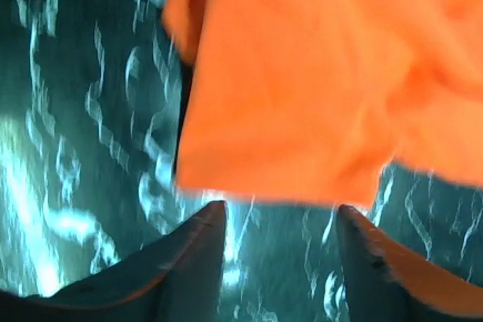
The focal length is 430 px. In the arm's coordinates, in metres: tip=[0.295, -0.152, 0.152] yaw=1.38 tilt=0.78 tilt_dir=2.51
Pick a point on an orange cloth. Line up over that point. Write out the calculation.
Orange cloth: pixel (444, 31)
Going straight down, the gripper lands at: (199, 153)
Offset right in the image ~ 0.174 m
Offset up in the image ~ 0.082 m
Image right, in the arm's axes = (cos(yaw), sin(yaw)) = (cos(1.38), sin(1.38)) = (0.190, 0.982)
Image up, in the arm's axes = (-sin(yaw), cos(yaw)) = (-0.982, 0.190)
Move = offset right * image right + offset up * image up = 0.174 * (0.190, 0.982) + 0.082 * (-0.982, 0.190) = (-0.047, 0.186) m
Goal = tip + move = (0.295, -0.152) + (-0.047, 0.186) = (0.248, 0.034) m
Distance to move = sqrt((-0.047)**2 + 0.186**2) = 0.192 m
Lined up already (within 0.02 m)? 0.192 >= 0.02, so no
